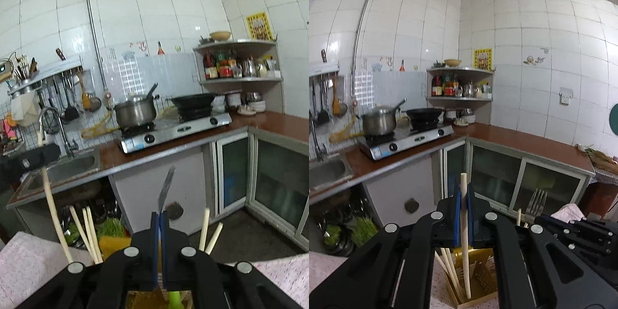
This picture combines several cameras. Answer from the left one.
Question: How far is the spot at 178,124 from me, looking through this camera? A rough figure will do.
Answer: around 101 cm

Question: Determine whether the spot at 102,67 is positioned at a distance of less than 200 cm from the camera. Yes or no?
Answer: yes

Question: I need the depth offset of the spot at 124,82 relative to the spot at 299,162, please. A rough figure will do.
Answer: around 53 cm

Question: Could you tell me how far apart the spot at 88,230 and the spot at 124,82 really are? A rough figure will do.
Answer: around 126 cm

